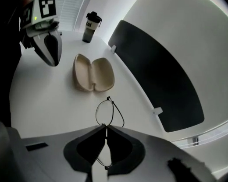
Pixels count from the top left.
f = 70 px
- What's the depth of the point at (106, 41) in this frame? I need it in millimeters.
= 750
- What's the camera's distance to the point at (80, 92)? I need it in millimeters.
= 217
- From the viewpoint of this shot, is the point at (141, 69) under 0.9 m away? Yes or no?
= Yes.
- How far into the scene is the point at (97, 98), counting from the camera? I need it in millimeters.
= 244
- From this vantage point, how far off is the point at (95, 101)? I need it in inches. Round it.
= 9
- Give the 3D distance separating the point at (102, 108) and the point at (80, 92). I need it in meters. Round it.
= 0.10
